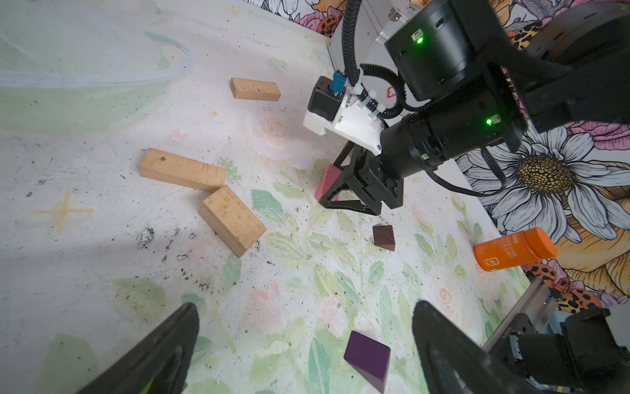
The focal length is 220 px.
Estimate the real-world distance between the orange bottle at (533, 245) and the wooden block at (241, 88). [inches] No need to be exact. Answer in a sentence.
Measured in 3D, the distance from the orange bottle at (533, 245) to the wooden block at (241, 88) is 21 inches.
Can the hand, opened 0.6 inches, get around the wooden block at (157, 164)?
no
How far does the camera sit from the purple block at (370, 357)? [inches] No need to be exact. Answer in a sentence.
From where the picture was taken, the purple block at (370, 357) is about 9 inches away.
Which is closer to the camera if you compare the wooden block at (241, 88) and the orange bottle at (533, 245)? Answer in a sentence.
Checking the wooden block at (241, 88) against the orange bottle at (533, 245), the one with less depth is the wooden block.
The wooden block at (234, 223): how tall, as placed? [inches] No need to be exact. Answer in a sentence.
As it sits, the wooden block at (234, 223) is 1 inch tall.
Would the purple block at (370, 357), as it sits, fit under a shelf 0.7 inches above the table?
no
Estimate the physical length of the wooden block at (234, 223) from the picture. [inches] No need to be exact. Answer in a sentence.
In the real world, the longest dimension of the wooden block at (234, 223) is about 2 inches.
